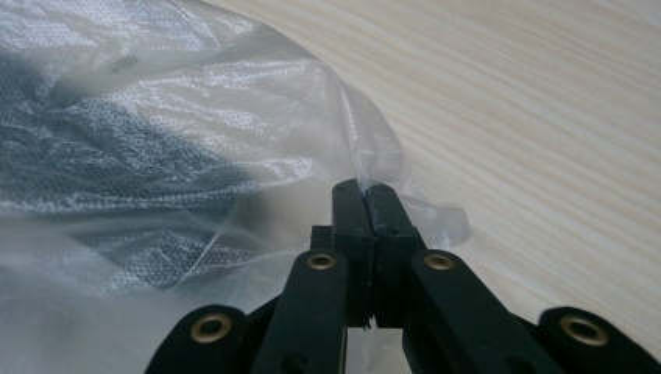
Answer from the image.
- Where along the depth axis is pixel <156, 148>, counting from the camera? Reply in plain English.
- I'd say 187 millimeters.
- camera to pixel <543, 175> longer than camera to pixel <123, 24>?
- No
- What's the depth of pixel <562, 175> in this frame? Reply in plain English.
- Its depth is about 185 millimeters.
